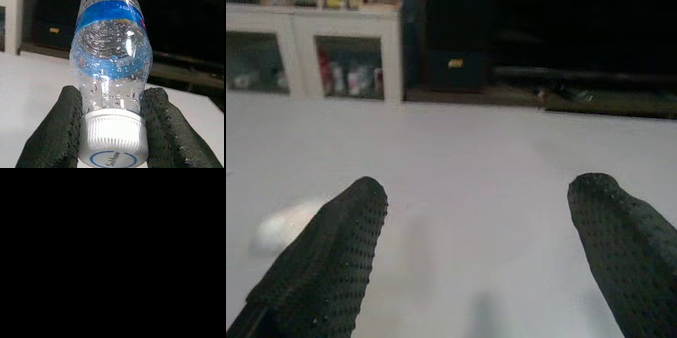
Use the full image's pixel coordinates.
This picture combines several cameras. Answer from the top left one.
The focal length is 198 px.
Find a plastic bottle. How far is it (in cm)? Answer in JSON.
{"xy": [111, 62], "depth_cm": 10.3}
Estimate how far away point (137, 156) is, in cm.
8.0
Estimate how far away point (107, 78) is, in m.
0.10
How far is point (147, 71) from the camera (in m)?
0.11
